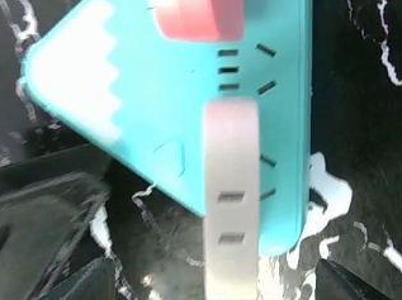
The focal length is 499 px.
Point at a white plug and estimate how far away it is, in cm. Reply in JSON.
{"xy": [231, 201], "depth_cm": 14.9}
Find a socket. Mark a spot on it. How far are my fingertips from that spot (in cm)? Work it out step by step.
Where the fingertips would meet: pixel (213, 271), depth ≈ 14.9 cm
Socket: pixel (176, 75), depth ≈ 19.7 cm
Forward = object depth − fingertip depth = 19.7 − 14.9 = 4.8 cm
Right of the fingertips ≈ -1.5 cm
Down from the fingertips ≈ -7.1 cm
Straight-line distance = √(forward² + right² + down²) = √(4.8² + (-1.5)² + (-7.1)²) = 8.7 cm
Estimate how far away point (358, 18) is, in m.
0.197
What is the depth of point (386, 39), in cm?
19.6
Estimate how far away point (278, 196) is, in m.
0.197
